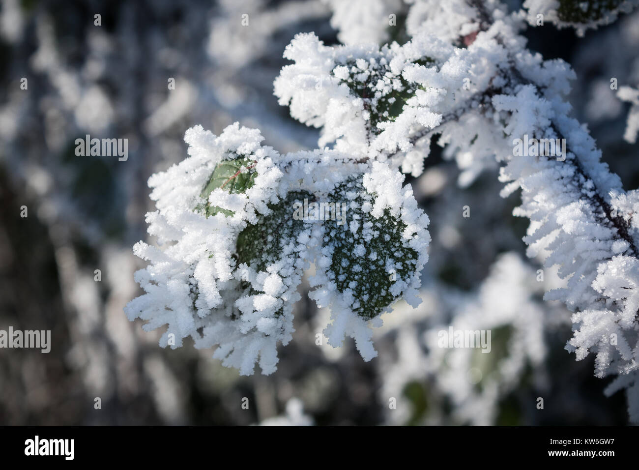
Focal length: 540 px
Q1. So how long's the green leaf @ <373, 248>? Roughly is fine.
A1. I make the green leaf @ <373, 248> about 4 cm.

